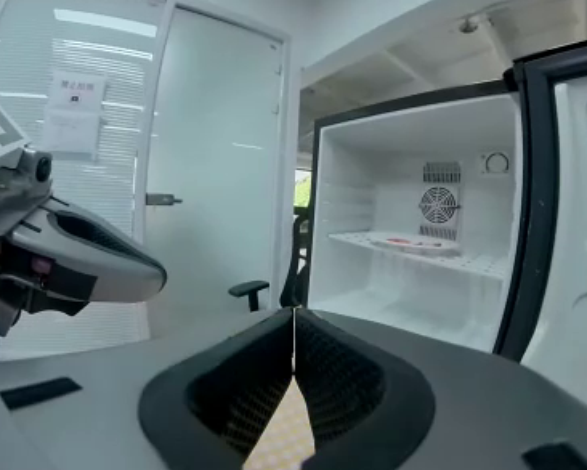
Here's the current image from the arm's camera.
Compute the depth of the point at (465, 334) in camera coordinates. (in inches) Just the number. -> 16
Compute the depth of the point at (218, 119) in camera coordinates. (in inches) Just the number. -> 57
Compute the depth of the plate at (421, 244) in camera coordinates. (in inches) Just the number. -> 17
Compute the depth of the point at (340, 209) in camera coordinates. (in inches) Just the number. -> 22
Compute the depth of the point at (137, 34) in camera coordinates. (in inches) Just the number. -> 40
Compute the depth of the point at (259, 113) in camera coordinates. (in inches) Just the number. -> 63
